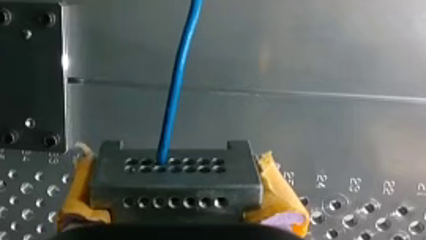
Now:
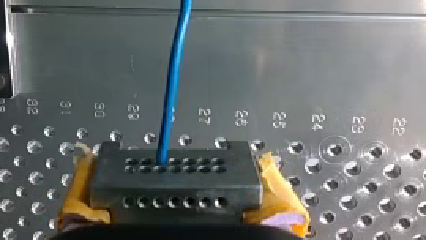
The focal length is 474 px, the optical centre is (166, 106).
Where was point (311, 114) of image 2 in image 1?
[316, 174]
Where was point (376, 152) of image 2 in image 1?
[369, 208]
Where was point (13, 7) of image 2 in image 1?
[70, 79]
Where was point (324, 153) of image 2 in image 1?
[326, 208]
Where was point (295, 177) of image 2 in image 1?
hidden
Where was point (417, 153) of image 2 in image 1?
[404, 210]
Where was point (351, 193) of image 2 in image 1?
out of view
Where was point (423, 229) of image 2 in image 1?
out of view
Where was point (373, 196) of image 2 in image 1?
out of view
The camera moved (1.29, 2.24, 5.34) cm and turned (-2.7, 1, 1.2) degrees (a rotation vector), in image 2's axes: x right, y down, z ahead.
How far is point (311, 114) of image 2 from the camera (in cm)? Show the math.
Match in image 1: (316, 174)
Lens distortion: small
With the camera's turn undone = (316, 174) rotated by (2.7, -1, -1.2) degrees = (307, 148)
Disparity in y = 148 - 114 = 34 px
Pixels from centre = 148 - 106 = 42 px
Depth = (focal length * move down - pixels from centre * move ahead) / disparity = (474 * 2.24 - 42 * 5.34) / 34 = (1061.76 - 224.28) / 34 = 837.48 / 34 = 24.6 cm
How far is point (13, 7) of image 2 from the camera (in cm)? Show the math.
Match in image 1: (70, 79)
Lens distortion: small
With the camera's turn undone = (70, 79) rotated by (2.7, -1, -1.2) degrees = (60, 58)
Disparity in y = 58 - 7 = 51 px
Pixels from centre = 58 - 106 = -48 px
Depth = (focal length * move down - pixels from centre * move ahead) / disparity = (474 * 2.24 - (-48) * 5.34) / 51 = (1061.76 - (-256.32)) / 51 = 1318.08 / 51 = 25.8 cm
